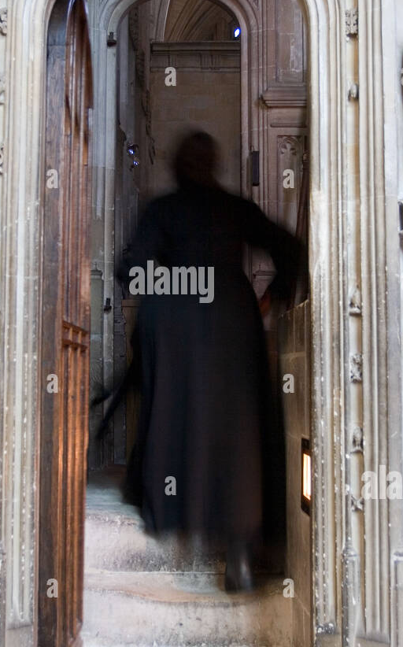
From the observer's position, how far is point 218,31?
622 inches

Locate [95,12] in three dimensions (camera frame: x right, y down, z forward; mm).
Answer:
(-941, -2759, 7546)

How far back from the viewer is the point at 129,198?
9688 mm

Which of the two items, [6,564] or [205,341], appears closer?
[6,564]

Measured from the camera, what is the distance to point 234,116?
10796 mm

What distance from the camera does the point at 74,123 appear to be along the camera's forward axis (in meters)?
4.75

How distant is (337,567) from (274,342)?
2856 millimetres

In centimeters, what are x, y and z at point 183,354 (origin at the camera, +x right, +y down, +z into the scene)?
(-11, 19, 525)

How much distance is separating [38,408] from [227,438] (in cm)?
167

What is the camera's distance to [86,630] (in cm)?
497

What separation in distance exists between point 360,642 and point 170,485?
1853 millimetres

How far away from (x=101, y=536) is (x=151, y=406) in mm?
857

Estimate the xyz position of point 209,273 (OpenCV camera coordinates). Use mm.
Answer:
(51, -315, 5382)

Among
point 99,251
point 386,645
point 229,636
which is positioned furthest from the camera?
point 99,251

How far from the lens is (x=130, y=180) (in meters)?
9.81

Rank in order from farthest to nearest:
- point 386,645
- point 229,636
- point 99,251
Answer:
point 99,251 > point 229,636 > point 386,645

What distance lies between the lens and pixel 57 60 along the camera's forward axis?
4135 millimetres

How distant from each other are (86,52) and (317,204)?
6.84 ft

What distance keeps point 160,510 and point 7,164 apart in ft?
7.99

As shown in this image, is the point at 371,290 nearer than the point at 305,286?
Yes

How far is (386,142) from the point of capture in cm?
362

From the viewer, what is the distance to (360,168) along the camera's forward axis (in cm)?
366

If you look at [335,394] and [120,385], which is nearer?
[335,394]
